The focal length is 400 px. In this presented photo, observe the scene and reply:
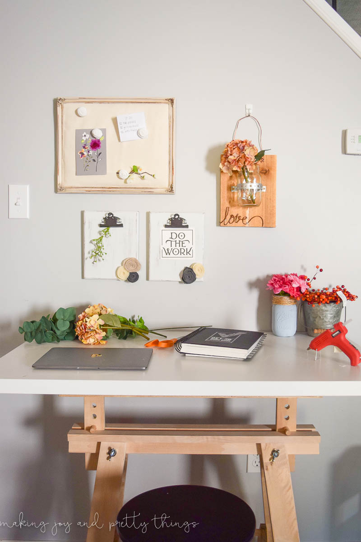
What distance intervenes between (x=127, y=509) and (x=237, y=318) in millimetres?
705

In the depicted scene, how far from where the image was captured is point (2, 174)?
55.8 inches

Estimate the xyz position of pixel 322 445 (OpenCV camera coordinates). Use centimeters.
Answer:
(53, 65, 150)

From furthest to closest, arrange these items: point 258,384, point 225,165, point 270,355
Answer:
point 225,165, point 270,355, point 258,384

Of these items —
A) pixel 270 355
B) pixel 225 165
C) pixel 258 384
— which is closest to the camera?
pixel 258 384

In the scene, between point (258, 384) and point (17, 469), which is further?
point (17, 469)

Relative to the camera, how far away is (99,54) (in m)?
1.38

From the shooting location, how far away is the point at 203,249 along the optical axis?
1426 millimetres

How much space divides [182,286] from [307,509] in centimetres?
96

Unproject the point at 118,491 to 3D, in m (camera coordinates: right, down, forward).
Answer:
(-0.16, 0.58, 1.06)

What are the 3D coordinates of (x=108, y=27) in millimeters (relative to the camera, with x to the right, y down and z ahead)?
(-246, -832, 1371)

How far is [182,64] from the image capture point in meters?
1.38

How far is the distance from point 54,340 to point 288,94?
1.14 m

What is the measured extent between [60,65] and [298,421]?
1.53m

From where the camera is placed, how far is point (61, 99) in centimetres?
138

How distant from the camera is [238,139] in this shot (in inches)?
53.1

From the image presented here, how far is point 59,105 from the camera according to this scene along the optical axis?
54.2 inches

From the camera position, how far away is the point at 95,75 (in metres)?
1.38

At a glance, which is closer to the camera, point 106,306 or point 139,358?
point 139,358

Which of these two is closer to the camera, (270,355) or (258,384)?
(258,384)

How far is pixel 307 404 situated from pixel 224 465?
0.38 metres

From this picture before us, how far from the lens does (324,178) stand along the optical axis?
55.6 inches

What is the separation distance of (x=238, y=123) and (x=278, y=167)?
0.67 feet
